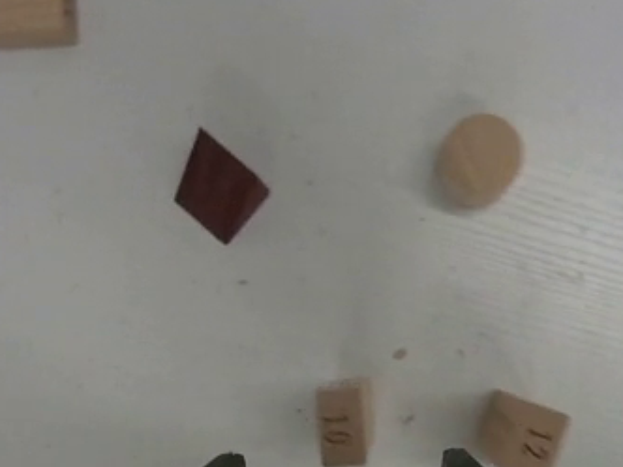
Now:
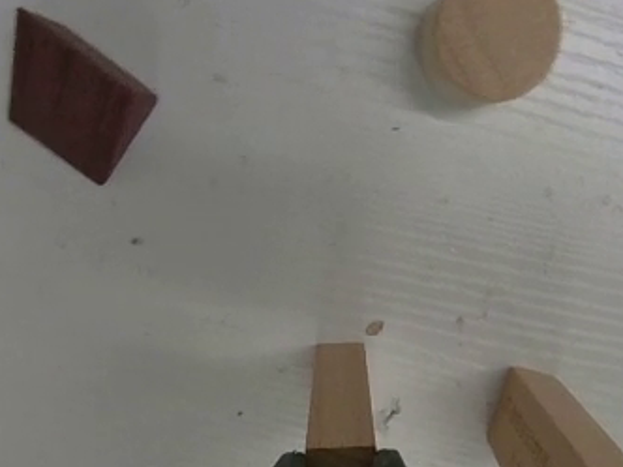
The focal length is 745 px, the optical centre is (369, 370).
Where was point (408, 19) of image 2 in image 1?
[432, 152]
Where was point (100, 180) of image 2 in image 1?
[226, 241]
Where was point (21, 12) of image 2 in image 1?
[200, 130]
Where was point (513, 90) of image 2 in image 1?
[492, 188]
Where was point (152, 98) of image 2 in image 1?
[267, 190]
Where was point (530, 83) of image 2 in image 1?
[503, 184]
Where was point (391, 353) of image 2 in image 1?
[410, 374]
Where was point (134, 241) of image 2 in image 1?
[242, 282]
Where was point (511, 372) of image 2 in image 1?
[496, 392]
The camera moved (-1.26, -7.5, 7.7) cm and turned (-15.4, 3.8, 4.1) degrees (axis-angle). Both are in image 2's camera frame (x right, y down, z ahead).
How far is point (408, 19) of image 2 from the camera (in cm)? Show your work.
Same point in image 1: (432, 152)
Lens distortion: small
Corrected for the turn = (432, 152) rotated by (15.4, -3.8, -4.1) degrees = (362, -92)
Parallax in y = -92 - 19 = -111 px
Pixels from centre = -92 - 370 = -462 px
Depth = (focal length · move down - pixels from centre · move ahead) / parallax = (745 · (-7.5) - (-462) · 7.7) / (-111) = (-5587.5 - (-3557.4)) / (-111) = -2030.1 / (-111) = 18.3 cm
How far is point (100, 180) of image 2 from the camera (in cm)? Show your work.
Same point in image 1: (226, 241)
Lens distortion: small
Corrected for the turn = (226, 241) rotated by (15.4, -3.8, -4.1) degrees = (141, 29)
Parallax in y = 29 - 180 = -151 px
Pixels from centre = 29 - 370 = -341 px
Depth = (focal length · move down - pixels from centre · move ahead) / parallax = (745 · (-7.5) - (-341) · 7.7) / (-151) = (-5587.5 - (-2625.7)) / (-151) = -2961.8 / (-151) = 19.6 cm
